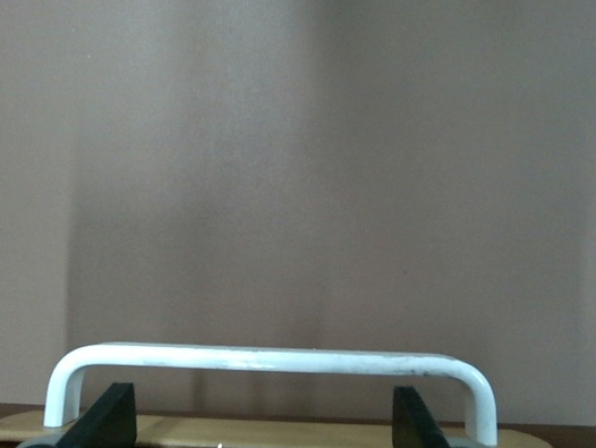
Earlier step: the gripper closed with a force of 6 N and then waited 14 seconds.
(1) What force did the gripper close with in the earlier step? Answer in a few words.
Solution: 6 N
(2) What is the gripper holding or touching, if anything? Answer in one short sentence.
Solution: The gripper doesn't appear to be holding anything.
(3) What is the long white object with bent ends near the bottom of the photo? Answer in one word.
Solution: Handle
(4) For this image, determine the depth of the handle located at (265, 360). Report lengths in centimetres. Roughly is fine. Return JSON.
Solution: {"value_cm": 17}
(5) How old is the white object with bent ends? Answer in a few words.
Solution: Can't tell from the photo.
